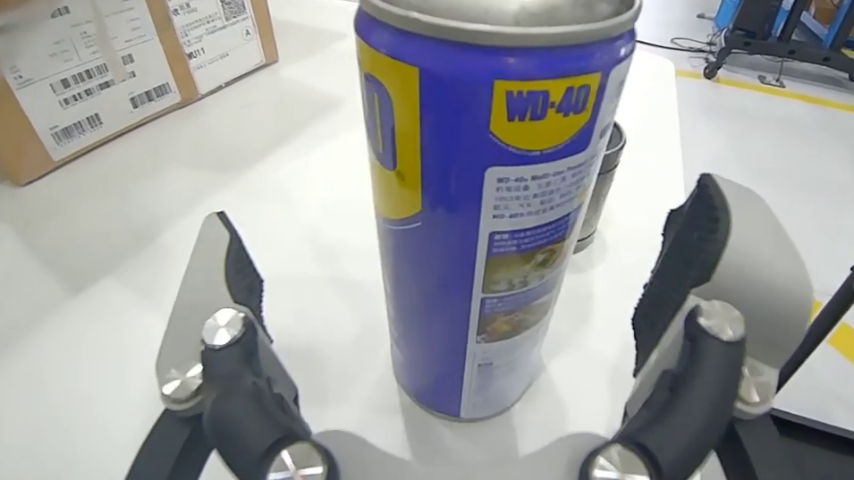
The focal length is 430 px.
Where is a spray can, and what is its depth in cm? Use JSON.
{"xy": [492, 88], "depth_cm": 7.8}
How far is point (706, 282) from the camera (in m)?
0.082
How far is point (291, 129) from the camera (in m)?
0.339
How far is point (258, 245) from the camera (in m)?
0.246
